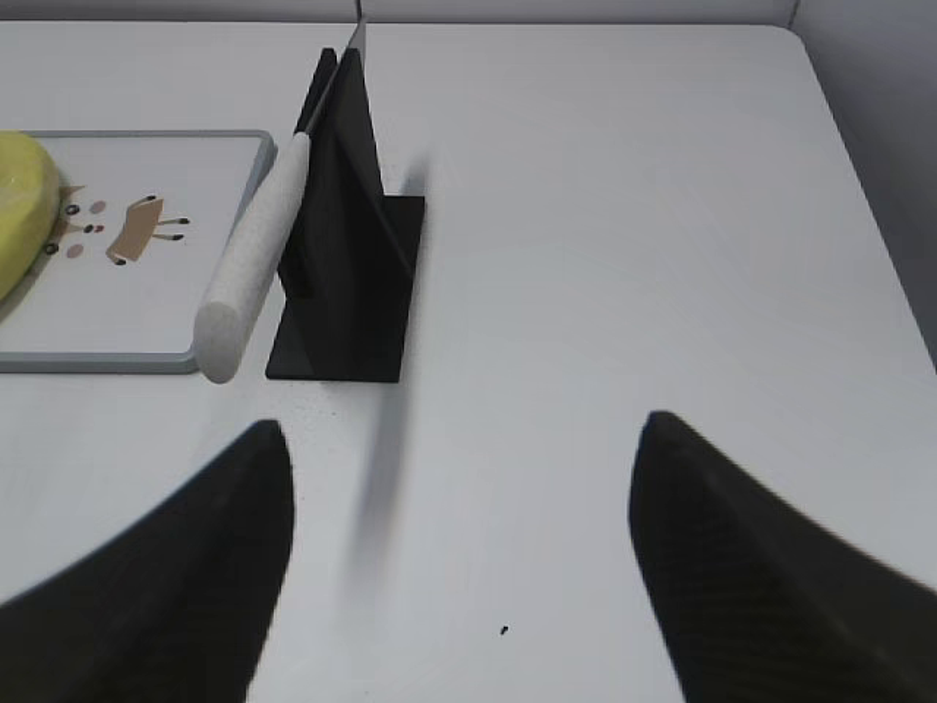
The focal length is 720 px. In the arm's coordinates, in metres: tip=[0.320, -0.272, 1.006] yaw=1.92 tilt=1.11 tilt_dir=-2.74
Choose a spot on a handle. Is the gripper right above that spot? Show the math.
Handle: pixel (256, 251)
Going straight down, the gripper lands: below the image
Offset right in the image ~ -0.087 m
Offset up in the image ~ 0.142 m
Image right, in the arm's axes = (cos(yaw), sin(yaw)) = (cos(1.92), sin(1.92)) = (-0.342, 0.940)
Image up, in the arm's axes = (-sin(yaw), cos(yaw)) = (-0.940, -0.342)
Move = offset right * image right + offset up * image up = -0.087 * (-0.342, 0.940) + 0.142 * (-0.940, -0.342) = (-0.104, -0.130) m
Target = tip + move = (0.320, -0.272) + (-0.104, -0.130) = (0.216, -0.402) m
Length of the move = sqrt((-0.104)**2 + (-0.130)**2) = 0.166 m
Lined up (within 0.02 m)? 0.166 >= 0.02, so no
